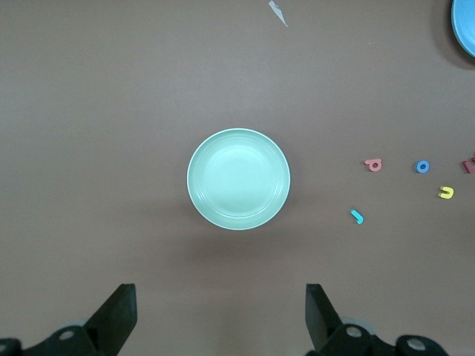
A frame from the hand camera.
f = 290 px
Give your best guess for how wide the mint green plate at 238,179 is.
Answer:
19.7 centimeters wide.
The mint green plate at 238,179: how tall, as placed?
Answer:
I'd say 2.2 centimeters.
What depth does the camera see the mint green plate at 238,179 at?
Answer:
About 57.3 centimeters from the camera.
